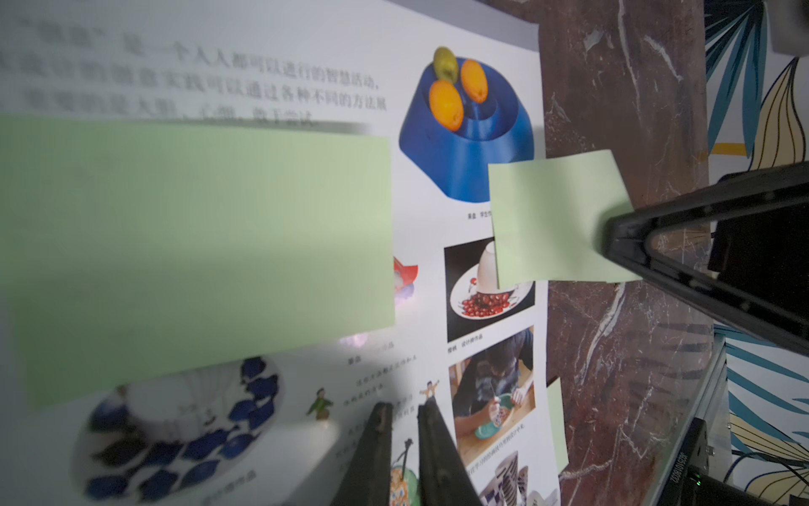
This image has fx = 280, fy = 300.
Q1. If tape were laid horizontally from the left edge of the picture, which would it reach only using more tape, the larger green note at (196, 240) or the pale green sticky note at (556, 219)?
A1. the pale green sticky note

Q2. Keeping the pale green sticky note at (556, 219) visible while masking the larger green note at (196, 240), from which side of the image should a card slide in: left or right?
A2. left

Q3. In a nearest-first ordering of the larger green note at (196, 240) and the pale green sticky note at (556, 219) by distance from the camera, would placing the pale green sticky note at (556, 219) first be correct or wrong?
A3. wrong

